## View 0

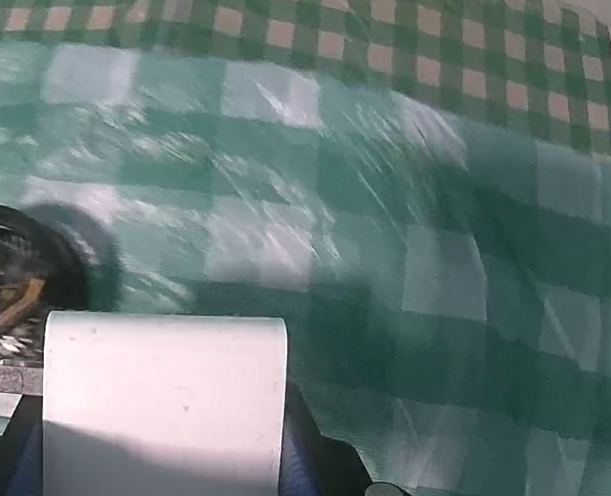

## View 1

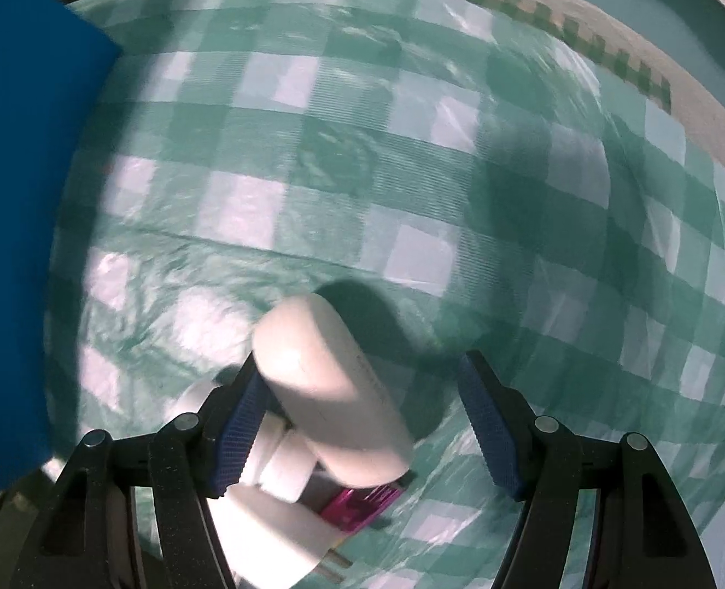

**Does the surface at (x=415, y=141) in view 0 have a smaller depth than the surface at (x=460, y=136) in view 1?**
No

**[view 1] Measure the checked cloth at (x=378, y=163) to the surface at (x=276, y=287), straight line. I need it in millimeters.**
62 millimeters

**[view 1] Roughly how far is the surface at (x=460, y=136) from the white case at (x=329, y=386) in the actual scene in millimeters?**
103 millimeters

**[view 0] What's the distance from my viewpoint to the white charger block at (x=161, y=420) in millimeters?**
93 millimeters

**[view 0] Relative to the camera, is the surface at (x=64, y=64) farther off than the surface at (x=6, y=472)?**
Yes

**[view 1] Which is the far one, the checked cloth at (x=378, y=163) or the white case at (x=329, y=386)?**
The checked cloth

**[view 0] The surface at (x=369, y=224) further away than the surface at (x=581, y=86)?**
No

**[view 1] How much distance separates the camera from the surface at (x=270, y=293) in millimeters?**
130 millimeters

